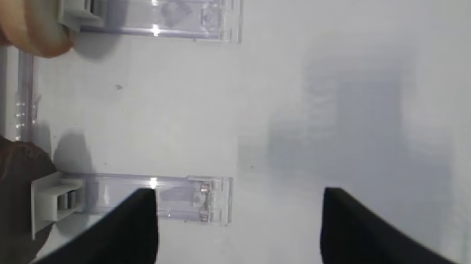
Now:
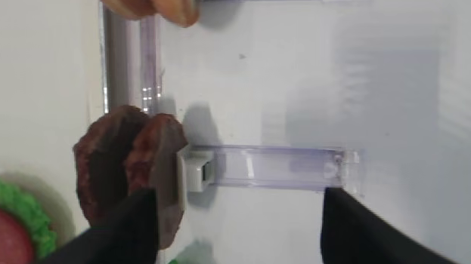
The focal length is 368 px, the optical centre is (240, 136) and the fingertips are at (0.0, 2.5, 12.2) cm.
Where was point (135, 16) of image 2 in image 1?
out of view
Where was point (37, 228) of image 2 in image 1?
out of view
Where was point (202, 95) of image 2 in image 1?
[79, 123]
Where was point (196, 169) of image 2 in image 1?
[53, 197]
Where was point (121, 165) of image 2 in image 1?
out of view
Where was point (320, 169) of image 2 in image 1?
[190, 198]
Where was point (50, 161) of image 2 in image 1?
out of view
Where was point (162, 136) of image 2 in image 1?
[6, 165]
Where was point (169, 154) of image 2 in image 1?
[23, 182]
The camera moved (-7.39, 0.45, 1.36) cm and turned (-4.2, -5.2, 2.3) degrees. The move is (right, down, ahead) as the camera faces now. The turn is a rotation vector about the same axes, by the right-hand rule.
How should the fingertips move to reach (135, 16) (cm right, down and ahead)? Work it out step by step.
Match in image 1: out of view, so can't triangulate
Depth ~ 23.3 cm
Right of the camera = (x - centre x) * depth / focal length = (135 - 240) * 23.3 / 368 = -6.6 cm
Down from the camera = (y - centre y) * depth / focal length = (16 - 136) * 23.3 / 368 = -7.6 cm
Offset = (right, down, depth) - fingertips = (-6.6, -7.6, 23.3) - (0.0, 2.5, 12.2) = (-6.6, -10.1, 11.1) cm
Between the fingers? no
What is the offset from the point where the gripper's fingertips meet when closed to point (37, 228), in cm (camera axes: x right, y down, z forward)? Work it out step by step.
Match in image 1: out of view, so can't triangulate
Depth ~ 30.3 cm
Right of the camera ~ -16.5 cm
Down from the camera ~ 7.6 cm
Offset = (right, down, depth) - fingertips = (-16.5, 7.6, 30.3) - (0.0, 2.5, 12.2) = (-16.5, 5.1, 18.1) cm
Between the fingers? no
